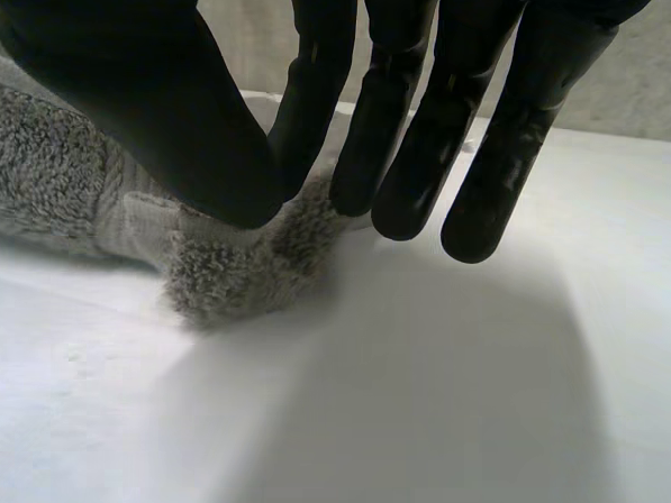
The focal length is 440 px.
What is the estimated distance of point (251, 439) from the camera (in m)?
0.20

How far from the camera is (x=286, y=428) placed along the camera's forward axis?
201 mm

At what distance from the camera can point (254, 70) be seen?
646 millimetres

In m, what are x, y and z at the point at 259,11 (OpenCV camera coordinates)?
(-0.106, -0.334, 0.610)

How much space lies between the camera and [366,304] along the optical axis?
0.27 metres

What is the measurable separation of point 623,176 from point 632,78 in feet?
0.54

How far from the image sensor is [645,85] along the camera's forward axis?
52.1cm

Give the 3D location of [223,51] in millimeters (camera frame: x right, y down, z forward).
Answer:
(-166, -297, 650)

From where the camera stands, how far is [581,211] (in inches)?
14.80

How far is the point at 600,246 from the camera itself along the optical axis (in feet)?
1.09

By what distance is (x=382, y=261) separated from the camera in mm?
304

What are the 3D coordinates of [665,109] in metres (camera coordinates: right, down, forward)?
(0.395, -0.170, 0.524)

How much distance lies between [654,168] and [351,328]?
41.1 cm

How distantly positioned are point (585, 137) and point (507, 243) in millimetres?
301

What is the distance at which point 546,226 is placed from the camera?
35.3 cm

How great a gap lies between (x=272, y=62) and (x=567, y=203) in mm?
448
